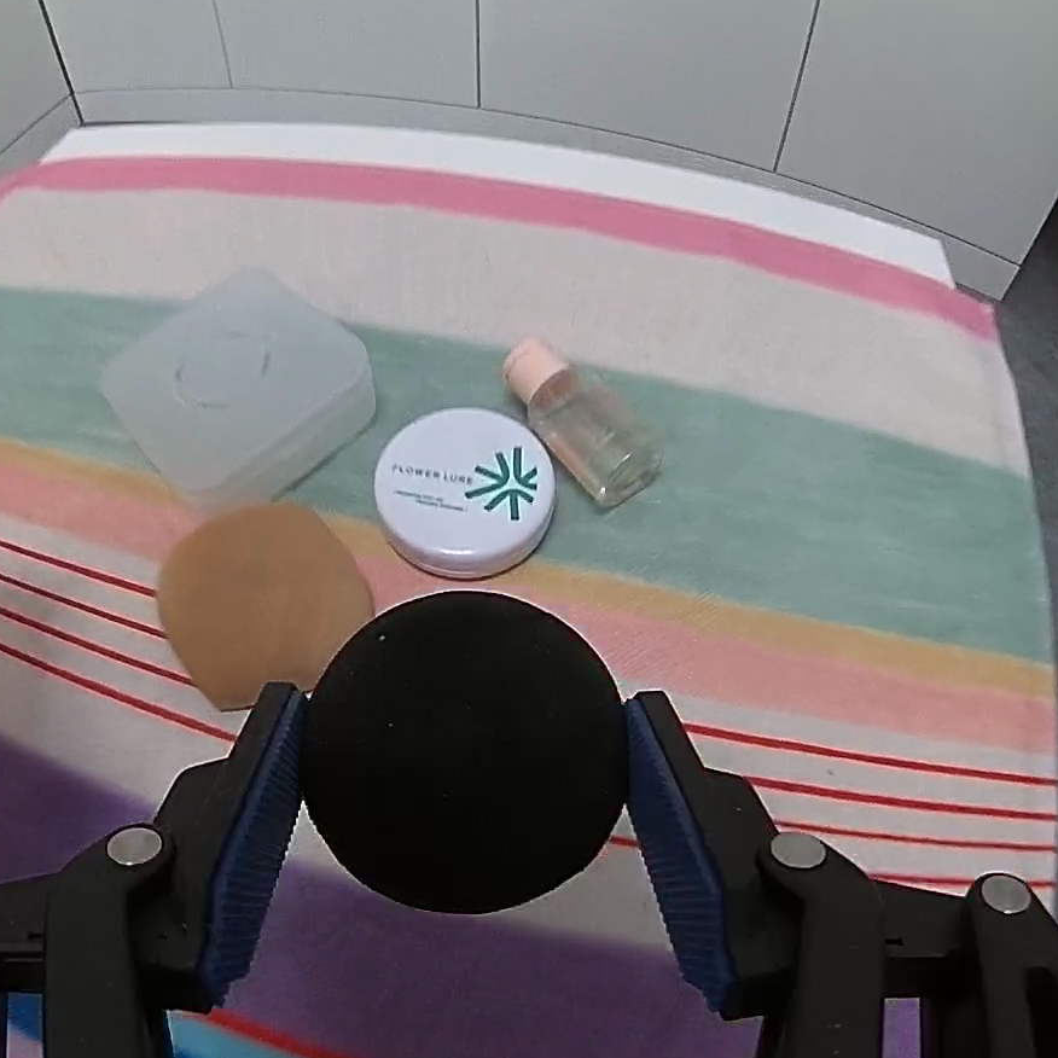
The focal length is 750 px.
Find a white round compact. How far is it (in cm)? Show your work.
Location: (463, 486)
Edge pixels: (375, 493), (554, 493)
Size in the image = 554 - 375 = 179 px
Actual size ≈ 5.5 cm
Distance = focal length × actual size / size in the image = 750 × 5.5 / 179 = 23.0 cm
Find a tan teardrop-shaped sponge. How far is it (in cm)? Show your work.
Location: (261, 594)
Edge pixels: (173, 649), (351, 556)
Size in the image = √((351 - 173)² + (649 - 556)²) = 201 px
Actual size ≈ 6.2 cm
Distance = focal length × actual size / size in the image = 750 × 6.2 / 201 = 23.1 cm
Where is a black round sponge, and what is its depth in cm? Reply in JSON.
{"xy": [463, 763], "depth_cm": 10.8}
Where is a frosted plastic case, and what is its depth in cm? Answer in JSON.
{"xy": [248, 387], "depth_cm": 24.1}
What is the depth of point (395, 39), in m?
0.983
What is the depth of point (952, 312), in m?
0.291
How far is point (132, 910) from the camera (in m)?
0.065
